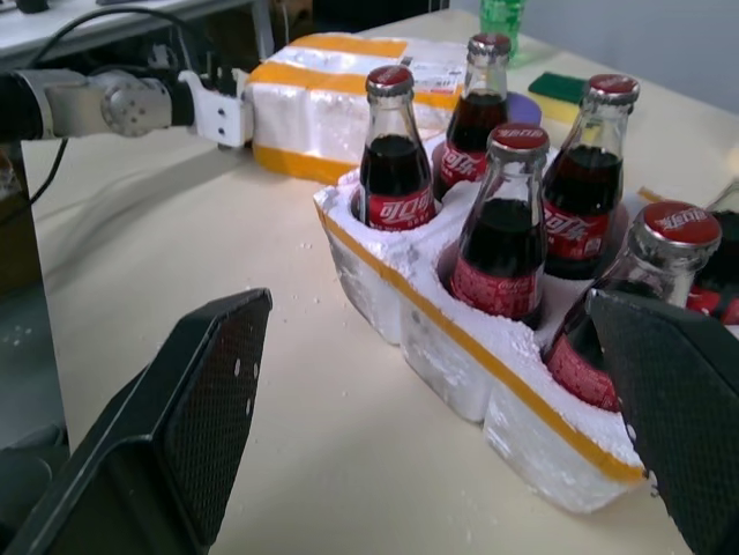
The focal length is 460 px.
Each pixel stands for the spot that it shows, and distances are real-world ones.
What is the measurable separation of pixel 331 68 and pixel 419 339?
0.35m

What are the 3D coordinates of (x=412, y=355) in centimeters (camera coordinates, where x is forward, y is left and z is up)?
(31.6, -3.3, -5.4)

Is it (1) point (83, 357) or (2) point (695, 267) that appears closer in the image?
(2) point (695, 267)

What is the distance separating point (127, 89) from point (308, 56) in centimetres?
20.4

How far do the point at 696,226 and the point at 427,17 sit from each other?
2.848ft

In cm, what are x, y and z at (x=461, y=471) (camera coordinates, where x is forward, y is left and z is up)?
(28.4, -6.0, -12.2)

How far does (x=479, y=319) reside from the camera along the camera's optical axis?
0.793 feet

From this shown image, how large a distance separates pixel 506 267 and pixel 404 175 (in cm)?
9.1

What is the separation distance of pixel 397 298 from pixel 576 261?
0.12m

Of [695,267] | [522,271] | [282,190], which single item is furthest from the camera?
[282,190]

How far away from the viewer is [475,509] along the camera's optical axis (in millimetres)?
268

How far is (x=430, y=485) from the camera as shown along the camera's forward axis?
0.918ft

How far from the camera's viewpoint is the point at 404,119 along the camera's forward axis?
0.897 feet

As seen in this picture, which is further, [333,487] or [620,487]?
[333,487]

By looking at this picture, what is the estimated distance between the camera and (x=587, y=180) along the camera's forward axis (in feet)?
0.85

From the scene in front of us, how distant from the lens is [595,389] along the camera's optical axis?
0.21 meters

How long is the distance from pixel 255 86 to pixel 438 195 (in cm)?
25.4

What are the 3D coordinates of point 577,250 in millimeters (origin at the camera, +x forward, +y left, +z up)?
(284, -133, 17)

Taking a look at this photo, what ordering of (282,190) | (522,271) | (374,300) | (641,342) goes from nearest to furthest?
(641,342) < (522,271) < (374,300) < (282,190)

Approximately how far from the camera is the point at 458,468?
286 millimetres

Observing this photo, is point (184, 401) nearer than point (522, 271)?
Yes

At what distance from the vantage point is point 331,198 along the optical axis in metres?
0.32

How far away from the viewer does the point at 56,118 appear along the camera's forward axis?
16.03 inches
